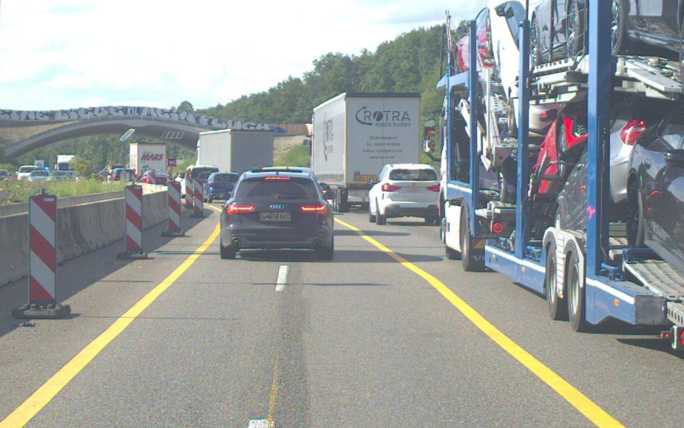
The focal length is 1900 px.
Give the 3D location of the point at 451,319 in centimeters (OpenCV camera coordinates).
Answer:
(110, 106, 1926)

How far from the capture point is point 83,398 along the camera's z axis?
40.3 ft

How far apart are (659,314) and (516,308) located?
6267 mm

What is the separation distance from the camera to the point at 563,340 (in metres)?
16.9

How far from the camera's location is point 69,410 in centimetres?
1161

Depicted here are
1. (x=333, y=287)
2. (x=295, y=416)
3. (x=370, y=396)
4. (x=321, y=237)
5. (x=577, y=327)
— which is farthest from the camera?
(x=321, y=237)

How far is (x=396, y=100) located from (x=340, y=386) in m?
50.8

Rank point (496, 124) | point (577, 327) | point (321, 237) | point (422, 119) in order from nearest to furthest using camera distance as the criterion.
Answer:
point (577, 327) → point (496, 124) → point (321, 237) → point (422, 119)

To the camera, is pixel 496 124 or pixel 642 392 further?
pixel 496 124

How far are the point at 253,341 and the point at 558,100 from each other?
6071 millimetres

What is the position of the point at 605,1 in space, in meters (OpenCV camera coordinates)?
(2.45, -1.96, 17.71)

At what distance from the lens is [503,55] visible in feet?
90.1

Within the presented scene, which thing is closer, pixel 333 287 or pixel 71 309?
pixel 71 309

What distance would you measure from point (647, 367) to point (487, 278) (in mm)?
11140

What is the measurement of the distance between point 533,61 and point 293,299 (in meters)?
5.82

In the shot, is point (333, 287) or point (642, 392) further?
point (333, 287)

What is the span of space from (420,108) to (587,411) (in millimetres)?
52109

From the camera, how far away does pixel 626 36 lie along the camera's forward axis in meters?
16.0

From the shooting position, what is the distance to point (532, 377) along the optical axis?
13.9 m

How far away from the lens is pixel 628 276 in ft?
52.0

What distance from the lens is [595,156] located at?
19.9 m

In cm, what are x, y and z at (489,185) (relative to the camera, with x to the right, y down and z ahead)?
(203, -39, 2621)

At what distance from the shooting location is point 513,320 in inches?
740
